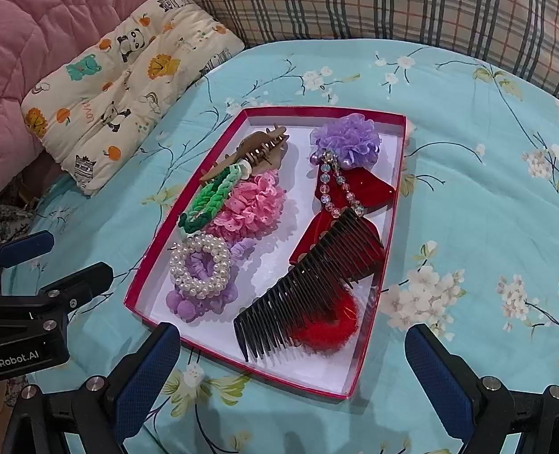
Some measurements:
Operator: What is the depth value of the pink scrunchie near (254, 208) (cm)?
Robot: ~25 centimetres
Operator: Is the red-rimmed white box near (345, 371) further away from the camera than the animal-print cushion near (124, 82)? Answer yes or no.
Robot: no
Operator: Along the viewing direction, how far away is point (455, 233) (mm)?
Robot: ~211 millimetres
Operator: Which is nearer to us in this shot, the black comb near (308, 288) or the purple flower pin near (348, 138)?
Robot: the black comb
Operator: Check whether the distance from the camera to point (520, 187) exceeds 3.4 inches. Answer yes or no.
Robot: yes
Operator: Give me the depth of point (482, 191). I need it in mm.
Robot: ~229 millimetres
